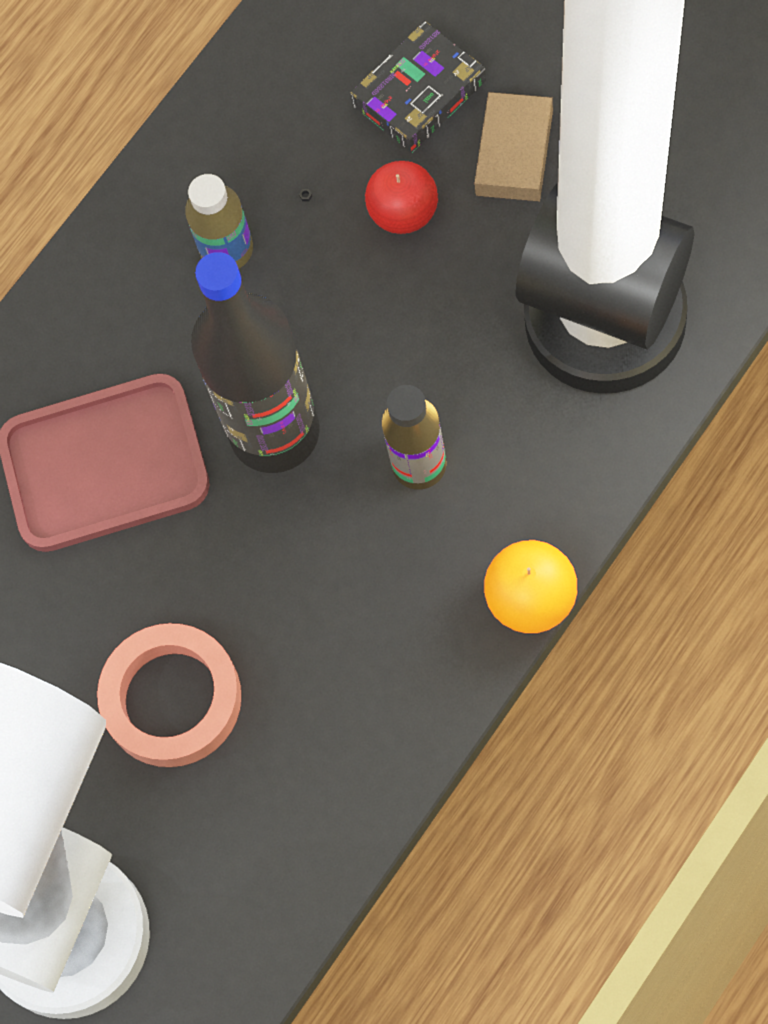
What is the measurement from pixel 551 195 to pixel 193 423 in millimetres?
361

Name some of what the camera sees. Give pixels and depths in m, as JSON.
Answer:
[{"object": "box", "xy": [418, 86], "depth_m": 2.010}, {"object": "bottle", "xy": [413, 438], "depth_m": 1.815}]

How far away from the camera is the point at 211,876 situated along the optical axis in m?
1.81

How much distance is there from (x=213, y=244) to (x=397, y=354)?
179 mm

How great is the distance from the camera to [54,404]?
195.3 centimetres

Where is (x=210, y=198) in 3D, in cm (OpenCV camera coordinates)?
(-14.2, -25.6, 190.2)

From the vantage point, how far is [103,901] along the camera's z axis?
1779mm

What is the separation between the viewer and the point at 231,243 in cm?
195.0

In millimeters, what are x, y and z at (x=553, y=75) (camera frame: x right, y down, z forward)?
(148, -380, 2030)

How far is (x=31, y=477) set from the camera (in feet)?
6.37

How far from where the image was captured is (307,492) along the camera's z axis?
1.92 meters

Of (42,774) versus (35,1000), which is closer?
(42,774)

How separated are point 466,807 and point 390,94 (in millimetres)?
890

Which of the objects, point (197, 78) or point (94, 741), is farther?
point (197, 78)

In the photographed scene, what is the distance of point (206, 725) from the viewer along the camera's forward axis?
183.1 cm

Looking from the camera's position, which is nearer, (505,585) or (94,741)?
(94,741)

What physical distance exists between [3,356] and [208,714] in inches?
14.87

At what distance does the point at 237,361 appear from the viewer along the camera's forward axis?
1.74m
